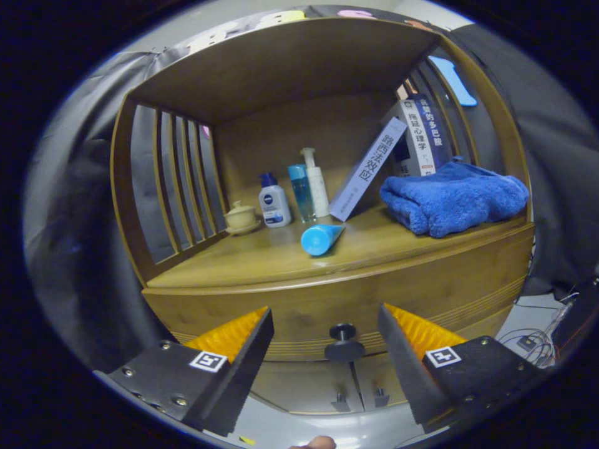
Does the light blue tube have a width larger than 5 centimeters?
(a) No (b) Yes
a
which of the dark blue cap and the folded blue towel does the camera see from farther away
(a) the folded blue towel (b) the dark blue cap
b
Can you tell me whether the tall white pump bottle or the countertop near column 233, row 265 is closer to the camera?
(a) the tall white pump bottle (b) the countertop
b
Please report the distance between the lens and the light blue tube.
(a) 20.8 centimeters (b) 157.4 centimeters (c) 40.8 centimeters (d) 80.1 centimeters
a
How distant is the pale lilac book near column 367, row 169 from the saucer near column 243, row 231?
(a) 62.3 centimeters (b) 7.5 centimeters (c) 15.1 centimeters (d) 30.7 centimeters
d
